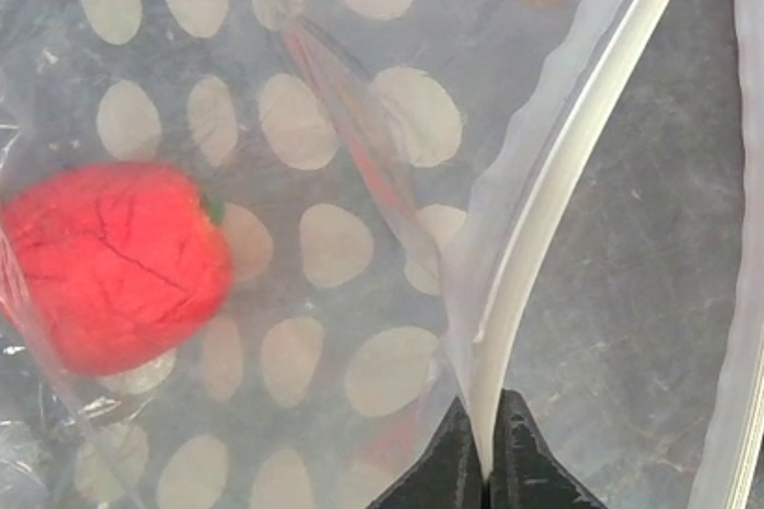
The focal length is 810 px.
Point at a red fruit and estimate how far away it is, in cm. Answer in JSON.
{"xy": [116, 239], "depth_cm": 26.4}
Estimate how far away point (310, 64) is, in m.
0.29
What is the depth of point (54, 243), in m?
0.27
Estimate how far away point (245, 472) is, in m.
0.28
